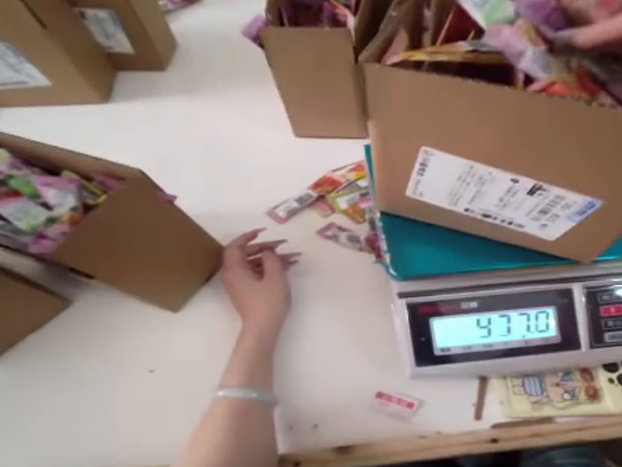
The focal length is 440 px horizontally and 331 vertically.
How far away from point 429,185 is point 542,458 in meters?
0.356

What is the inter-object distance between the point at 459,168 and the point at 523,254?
0.496ft

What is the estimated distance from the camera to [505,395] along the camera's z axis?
36.7 centimetres

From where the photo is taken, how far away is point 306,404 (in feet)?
1.351

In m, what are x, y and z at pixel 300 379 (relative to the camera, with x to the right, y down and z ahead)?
(-0.011, 0.193, 0.435)

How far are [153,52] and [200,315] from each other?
57.0 cm

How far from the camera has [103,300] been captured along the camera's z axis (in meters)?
0.531

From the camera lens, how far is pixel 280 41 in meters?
0.532

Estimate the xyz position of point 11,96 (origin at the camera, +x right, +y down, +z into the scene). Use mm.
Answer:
(-419, -253, 770)

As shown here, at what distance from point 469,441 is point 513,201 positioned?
0.266 meters

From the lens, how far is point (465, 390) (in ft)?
1.277

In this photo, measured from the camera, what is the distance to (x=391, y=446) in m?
0.343

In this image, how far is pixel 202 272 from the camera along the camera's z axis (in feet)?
1.619

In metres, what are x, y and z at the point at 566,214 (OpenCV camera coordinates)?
(0.180, -0.020, 0.290)

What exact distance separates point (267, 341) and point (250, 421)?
9.5 cm

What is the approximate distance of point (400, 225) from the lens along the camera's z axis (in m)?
0.418

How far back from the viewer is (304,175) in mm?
673
